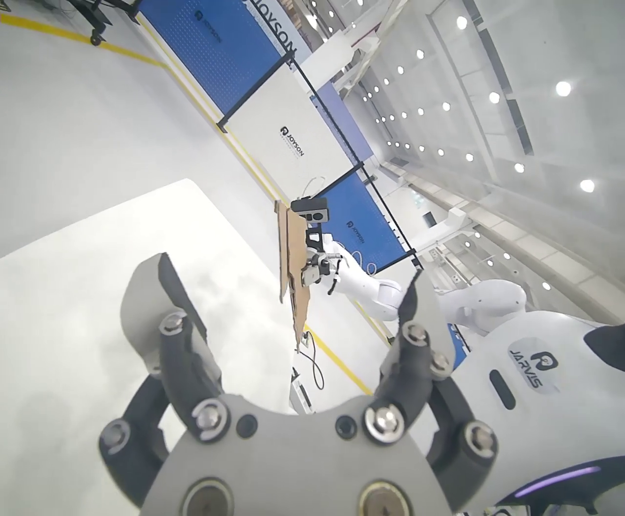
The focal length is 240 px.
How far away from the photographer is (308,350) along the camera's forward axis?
1959 millimetres

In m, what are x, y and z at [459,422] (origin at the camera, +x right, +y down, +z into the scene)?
(0.047, 0.047, 0.064)

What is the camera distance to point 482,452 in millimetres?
56

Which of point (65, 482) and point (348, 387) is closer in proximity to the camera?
point (65, 482)

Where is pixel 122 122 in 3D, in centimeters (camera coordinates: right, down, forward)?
(-117.0, -92.4, 147.0)

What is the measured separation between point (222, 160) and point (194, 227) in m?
2.147

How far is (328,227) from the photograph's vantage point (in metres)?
3.385

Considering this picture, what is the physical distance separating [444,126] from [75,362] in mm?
7334

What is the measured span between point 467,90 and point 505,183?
7.015 ft

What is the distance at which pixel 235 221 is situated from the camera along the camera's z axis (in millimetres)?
2060

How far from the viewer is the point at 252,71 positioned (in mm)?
2548

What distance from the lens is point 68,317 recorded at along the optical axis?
0.301 meters

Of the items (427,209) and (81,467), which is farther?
(427,209)

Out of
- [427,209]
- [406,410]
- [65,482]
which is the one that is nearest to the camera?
[406,410]

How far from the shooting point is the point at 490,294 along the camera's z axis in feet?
1.731

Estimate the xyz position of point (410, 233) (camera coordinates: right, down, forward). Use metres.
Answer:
(2.811, -0.713, 5.810)

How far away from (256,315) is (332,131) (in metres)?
2.910

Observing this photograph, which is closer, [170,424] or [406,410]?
[406,410]

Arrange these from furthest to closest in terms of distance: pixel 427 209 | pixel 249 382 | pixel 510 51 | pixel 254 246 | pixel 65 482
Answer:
pixel 427 209 → pixel 510 51 → pixel 254 246 → pixel 249 382 → pixel 65 482

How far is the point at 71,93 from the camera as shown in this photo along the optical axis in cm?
121.7

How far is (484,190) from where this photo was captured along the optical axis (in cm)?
552.7

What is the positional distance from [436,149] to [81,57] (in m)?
7.170

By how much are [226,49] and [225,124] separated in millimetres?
763
